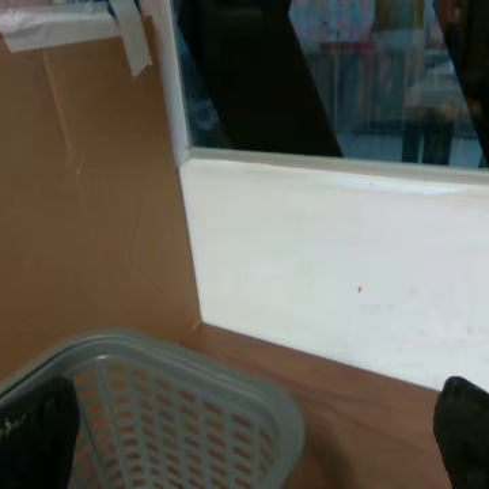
In its own frame, the gripper should go toward the grey plastic basket near <190, 425> by 6.8 centimeters left and 31.7 centimeters down.
To be level with the grey plastic basket near <190, 425>, the gripper must still advance 27.4 centimeters.
